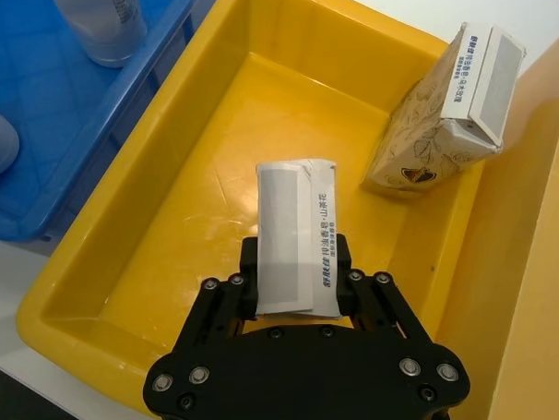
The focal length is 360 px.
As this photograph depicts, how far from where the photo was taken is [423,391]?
10.5 centimetres

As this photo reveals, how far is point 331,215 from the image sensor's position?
15.8 cm

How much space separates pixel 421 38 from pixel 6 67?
278 mm

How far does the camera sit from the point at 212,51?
0.693ft

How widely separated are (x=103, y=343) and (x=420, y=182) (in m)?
0.191

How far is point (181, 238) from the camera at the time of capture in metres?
0.234

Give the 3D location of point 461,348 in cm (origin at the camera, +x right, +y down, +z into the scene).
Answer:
(7.6, 5.8, 15.0)

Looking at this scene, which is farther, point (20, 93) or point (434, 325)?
point (20, 93)

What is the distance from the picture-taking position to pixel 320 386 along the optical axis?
0.105m

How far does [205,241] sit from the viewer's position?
236mm

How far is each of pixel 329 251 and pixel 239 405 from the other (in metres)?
0.074

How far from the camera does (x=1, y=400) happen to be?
20.3cm

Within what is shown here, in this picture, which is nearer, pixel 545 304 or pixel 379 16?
pixel 379 16

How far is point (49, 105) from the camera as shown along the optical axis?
0.248 meters

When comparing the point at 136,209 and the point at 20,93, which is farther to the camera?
the point at 20,93

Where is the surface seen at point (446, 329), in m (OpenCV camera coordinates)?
(0.078, 0.055, 0.167)

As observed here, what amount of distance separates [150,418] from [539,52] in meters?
0.405

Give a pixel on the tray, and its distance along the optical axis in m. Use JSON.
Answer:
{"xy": [214, 175], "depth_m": 0.248}
